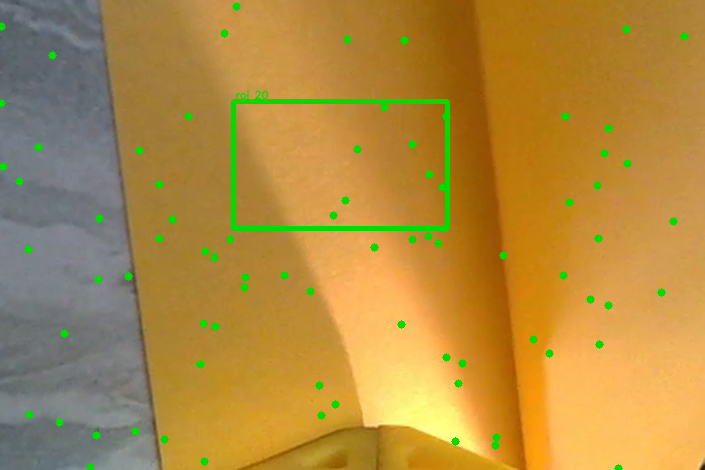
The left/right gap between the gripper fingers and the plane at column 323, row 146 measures 0.6 cm to the left.
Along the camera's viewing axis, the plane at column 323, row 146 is 7.2 cm out.
